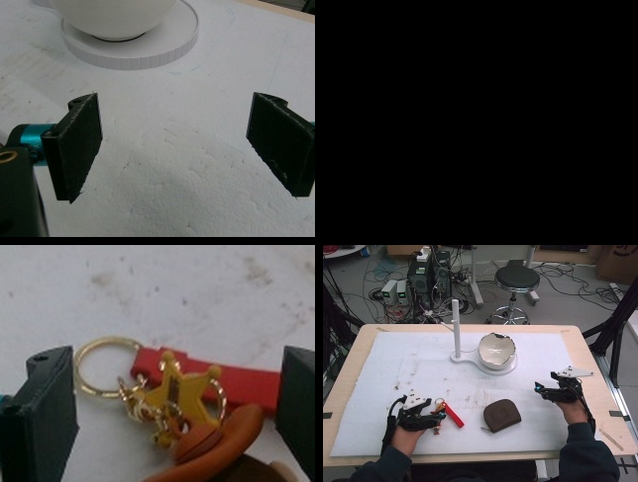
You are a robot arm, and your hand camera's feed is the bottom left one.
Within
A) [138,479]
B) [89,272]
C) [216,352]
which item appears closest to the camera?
[138,479]

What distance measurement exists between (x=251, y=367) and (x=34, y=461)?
104mm

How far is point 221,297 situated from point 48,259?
8.3cm

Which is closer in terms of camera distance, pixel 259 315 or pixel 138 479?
pixel 138 479

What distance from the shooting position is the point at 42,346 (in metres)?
0.146

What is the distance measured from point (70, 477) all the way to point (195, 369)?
6.0 cm

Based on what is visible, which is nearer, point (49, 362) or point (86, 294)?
point (49, 362)

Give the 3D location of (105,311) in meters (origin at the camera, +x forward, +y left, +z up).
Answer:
(0.161, 0.023, 0.022)

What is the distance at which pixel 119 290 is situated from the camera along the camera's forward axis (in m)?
0.170

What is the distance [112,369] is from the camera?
0.144 m

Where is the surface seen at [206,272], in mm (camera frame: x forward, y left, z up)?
(185, -23, 44)

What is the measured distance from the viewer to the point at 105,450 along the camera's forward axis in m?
0.124

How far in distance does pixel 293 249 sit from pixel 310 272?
0.060 feet

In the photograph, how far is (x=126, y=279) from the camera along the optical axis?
0.176 metres

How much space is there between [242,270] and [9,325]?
0.113 meters

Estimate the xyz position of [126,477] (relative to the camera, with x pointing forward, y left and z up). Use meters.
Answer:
(0.120, 0.010, -0.036)

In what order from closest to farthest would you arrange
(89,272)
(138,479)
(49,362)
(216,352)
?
(49,362) < (138,479) < (216,352) < (89,272)

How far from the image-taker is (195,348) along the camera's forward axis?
155 mm

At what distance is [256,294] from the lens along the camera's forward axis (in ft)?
0.588

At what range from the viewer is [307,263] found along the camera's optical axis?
0.652 feet

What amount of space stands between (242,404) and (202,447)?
3.6 centimetres

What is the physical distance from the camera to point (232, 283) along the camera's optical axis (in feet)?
0.597

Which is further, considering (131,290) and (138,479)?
(131,290)
